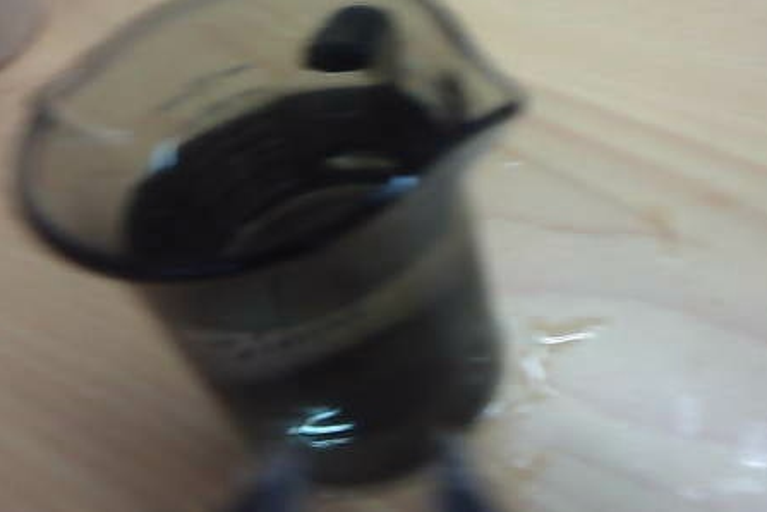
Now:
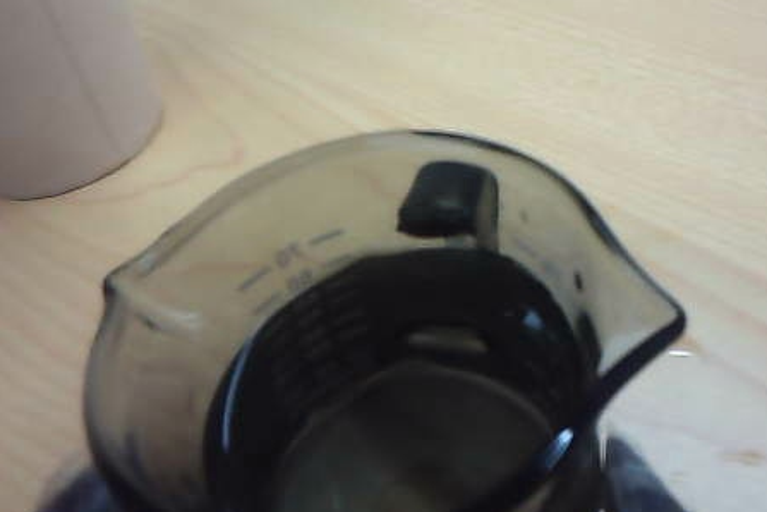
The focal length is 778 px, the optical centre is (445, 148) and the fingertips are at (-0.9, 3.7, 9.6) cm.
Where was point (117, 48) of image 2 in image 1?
out of view
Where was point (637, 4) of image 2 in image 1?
out of view
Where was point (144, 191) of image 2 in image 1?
[32, 83]
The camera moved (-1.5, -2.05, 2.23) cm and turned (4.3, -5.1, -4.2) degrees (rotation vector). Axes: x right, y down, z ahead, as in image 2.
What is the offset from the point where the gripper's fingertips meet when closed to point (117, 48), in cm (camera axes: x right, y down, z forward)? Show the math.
Same point in image 1: out of view, so can't triangulate
Depth by eye ≈ 20.6 cm
Right of the camera = (x - centre x) × depth / focal length = (117 - 445) × 20.6 / 778 = -8.7 cm
Down from the camera = (y - centre y) × depth / focal length = (48 - 148) × 20.6 / 778 = -2.6 cm
Offset = (right, down, depth) - fingertips = (-8.7, -2.6, 20.6) - (-0.9, 3.7, 9.6) = (-7.8, -6.3, 11.0) cm
Would closing now pinch that exact spot? no
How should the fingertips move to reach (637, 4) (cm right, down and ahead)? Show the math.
Same point in image 1: out of view, so can't triangulate
Depth by eye ≈ 24.3 cm
Right of the camera = (x - centre x) × depth / focal length = (637 - 445) × 24.3 / 778 = 6.0 cm
Down from the camera = (y - centre y) × depth / focal length = (4 - 148) × 24.3 / 778 = -4.5 cm
Offset = (right, down, depth) - fingertips = (6.0, -4.5, 24.3) - (-0.9, 3.7, 9.6) = (6.9, -8.2, 14.7) cm
Would closing now pinch that exact spot? no
